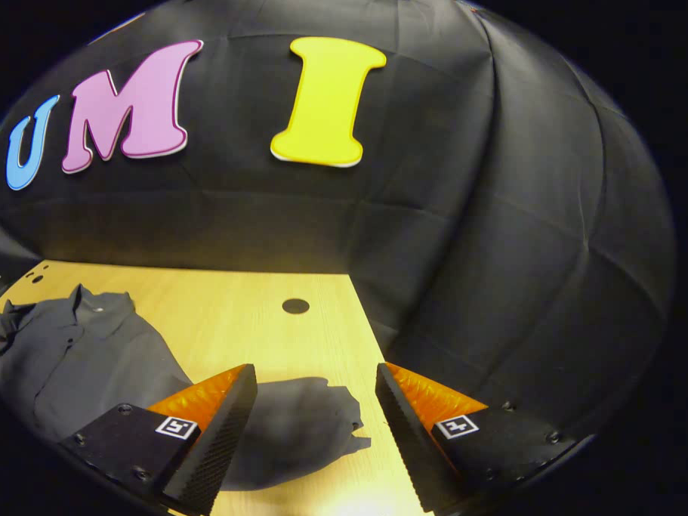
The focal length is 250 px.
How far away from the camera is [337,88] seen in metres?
0.316

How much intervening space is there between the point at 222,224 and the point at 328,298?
0.897 ft

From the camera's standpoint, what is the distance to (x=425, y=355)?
1.657ft

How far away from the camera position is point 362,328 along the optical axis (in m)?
0.405

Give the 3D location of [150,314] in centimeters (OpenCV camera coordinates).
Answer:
(-35.2, 11.8, 32.9)

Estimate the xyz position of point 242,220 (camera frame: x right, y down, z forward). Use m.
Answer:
(-0.199, -0.086, 0.442)

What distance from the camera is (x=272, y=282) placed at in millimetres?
505

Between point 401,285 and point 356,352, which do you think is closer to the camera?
point 356,352

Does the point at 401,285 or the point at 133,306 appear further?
the point at 401,285

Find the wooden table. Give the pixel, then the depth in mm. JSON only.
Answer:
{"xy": [251, 318], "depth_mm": 383}

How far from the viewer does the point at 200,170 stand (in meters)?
0.354

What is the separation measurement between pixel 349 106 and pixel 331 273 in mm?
411

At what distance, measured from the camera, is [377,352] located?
357 mm

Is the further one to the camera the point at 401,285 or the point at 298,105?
the point at 401,285

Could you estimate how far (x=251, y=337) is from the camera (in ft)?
1.109

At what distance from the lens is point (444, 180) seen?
45.6 centimetres

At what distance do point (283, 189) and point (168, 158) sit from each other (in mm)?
236

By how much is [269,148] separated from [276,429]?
465 mm
